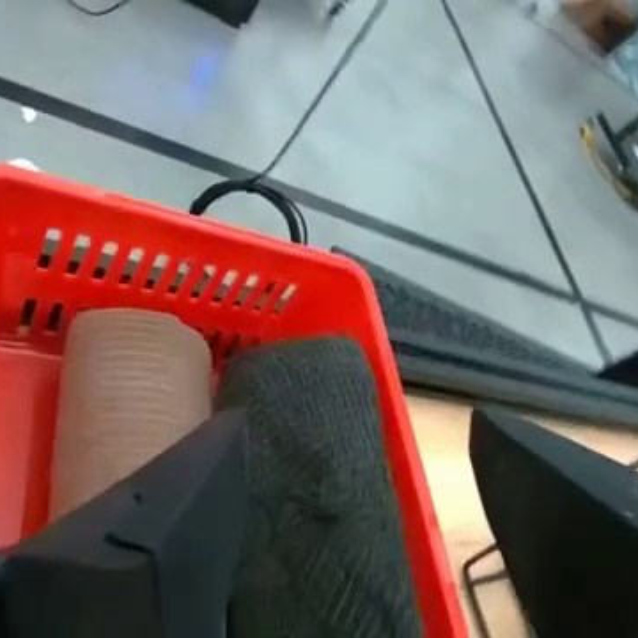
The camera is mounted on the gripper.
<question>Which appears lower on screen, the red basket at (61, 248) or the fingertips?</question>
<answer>the fingertips</answer>
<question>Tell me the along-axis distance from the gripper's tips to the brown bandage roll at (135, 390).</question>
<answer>around 1.2 inches</answer>
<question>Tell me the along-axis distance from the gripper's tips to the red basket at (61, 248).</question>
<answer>around 1.7 inches</answer>
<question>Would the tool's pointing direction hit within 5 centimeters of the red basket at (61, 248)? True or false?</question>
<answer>false</answer>
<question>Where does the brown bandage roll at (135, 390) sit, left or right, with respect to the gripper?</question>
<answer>left</answer>
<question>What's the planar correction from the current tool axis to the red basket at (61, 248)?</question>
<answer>left 2.8 inches / up 1.0 inches</answer>
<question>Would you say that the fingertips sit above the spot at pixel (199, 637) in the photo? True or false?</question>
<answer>true</answer>
